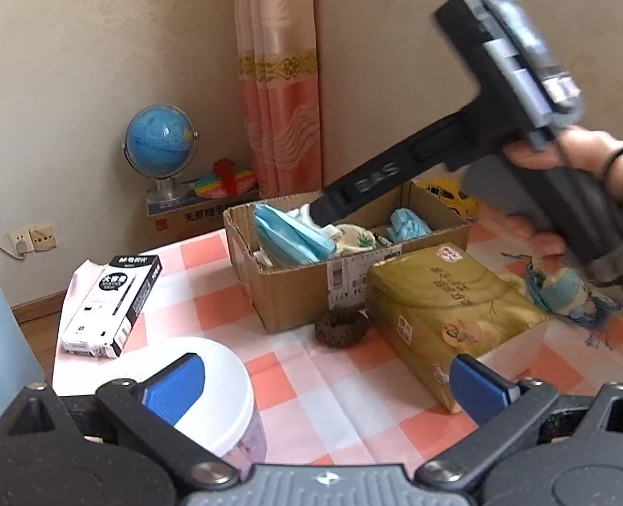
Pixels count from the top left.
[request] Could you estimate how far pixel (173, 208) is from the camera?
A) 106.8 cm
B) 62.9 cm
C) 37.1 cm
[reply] A
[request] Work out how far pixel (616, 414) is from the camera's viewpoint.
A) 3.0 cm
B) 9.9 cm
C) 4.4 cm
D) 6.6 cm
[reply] D
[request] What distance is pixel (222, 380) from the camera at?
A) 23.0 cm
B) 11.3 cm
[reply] A
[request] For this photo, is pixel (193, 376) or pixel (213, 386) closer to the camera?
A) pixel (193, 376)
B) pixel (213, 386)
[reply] A
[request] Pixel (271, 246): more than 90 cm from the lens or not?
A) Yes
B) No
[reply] B
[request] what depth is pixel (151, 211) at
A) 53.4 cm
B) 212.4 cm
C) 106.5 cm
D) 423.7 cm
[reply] C
